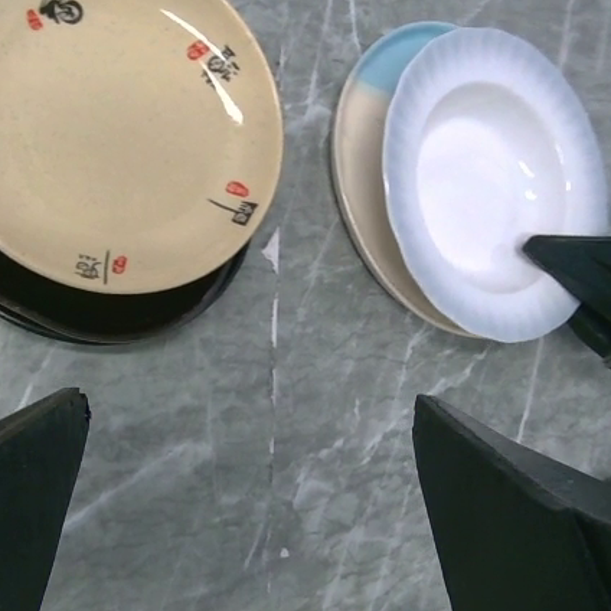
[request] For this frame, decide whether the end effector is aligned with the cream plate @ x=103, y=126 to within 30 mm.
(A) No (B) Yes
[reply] A
